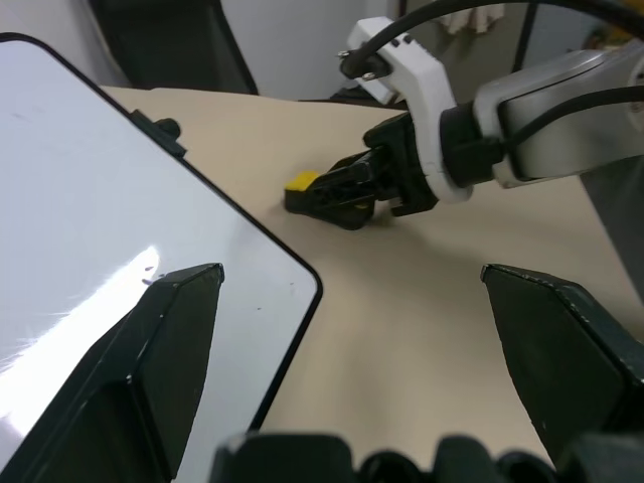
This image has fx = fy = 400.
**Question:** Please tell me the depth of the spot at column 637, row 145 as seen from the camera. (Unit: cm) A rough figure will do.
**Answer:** 19 cm.

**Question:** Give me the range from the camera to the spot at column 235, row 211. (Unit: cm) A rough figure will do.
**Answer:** 21 cm.

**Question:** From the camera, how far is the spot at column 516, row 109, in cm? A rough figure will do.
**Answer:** 21 cm.

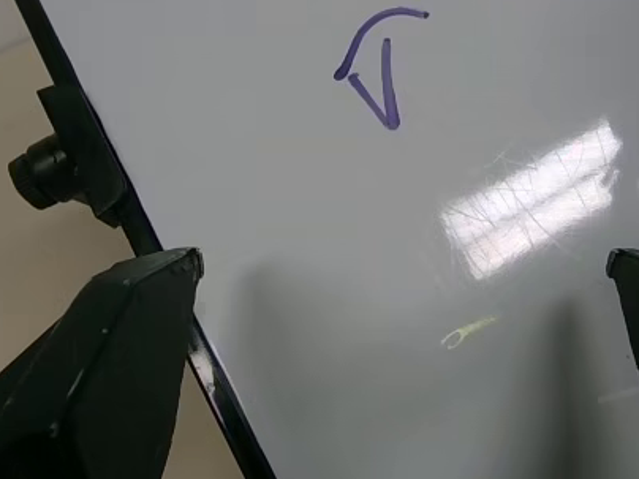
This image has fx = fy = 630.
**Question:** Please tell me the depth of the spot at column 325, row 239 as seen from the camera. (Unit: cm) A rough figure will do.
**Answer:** 12 cm.

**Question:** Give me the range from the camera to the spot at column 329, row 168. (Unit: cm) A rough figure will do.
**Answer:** 13 cm.

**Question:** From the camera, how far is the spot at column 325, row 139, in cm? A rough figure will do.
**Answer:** 13 cm.

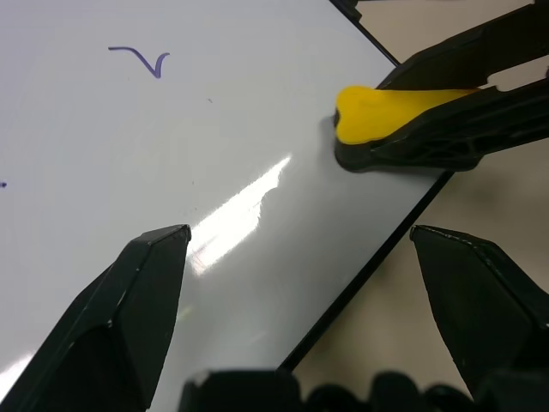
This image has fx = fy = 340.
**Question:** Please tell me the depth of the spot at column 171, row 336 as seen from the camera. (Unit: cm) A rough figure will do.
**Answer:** 9 cm.

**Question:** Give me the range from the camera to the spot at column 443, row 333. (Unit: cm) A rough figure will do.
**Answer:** 9 cm.

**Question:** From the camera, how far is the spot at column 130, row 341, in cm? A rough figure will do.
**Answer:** 6 cm.

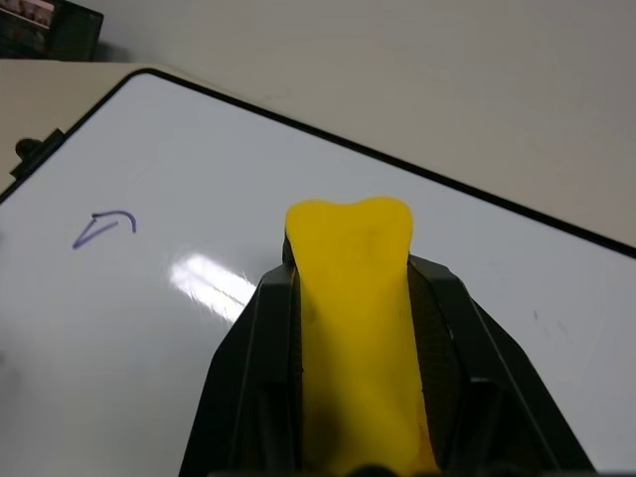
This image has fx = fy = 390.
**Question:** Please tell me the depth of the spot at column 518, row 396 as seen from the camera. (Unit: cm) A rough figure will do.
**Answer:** 6 cm.

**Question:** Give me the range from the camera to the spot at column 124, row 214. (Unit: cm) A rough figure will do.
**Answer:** 17 cm.

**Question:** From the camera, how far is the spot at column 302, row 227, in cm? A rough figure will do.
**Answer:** 10 cm.

